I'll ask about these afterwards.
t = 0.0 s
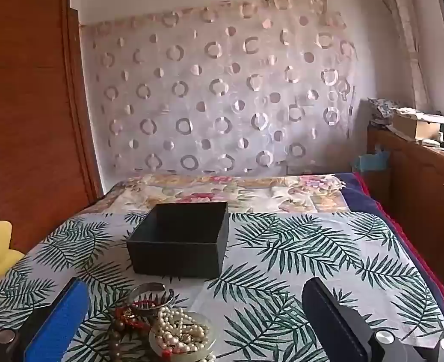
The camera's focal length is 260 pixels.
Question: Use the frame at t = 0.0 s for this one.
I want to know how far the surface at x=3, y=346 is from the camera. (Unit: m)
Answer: Roughly 0.05 metres.

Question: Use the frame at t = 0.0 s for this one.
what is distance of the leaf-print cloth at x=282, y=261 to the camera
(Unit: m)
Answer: I'd estimate 0.36 metres.

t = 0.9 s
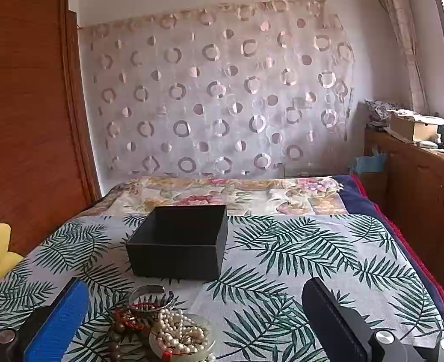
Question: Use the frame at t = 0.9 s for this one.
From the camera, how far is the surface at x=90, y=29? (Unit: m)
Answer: The camera is 1.96 metres from the surface at x=90, y=29.

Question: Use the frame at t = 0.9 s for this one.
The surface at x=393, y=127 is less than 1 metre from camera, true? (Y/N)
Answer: N.

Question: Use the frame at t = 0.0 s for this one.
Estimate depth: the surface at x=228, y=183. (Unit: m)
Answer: The depth is 1.53 metres.

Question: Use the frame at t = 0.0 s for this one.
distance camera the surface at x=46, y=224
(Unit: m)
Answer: Its depth is about 1.04 metres.

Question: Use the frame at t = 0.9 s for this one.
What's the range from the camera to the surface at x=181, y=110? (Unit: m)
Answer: Close to 2.17 metres.

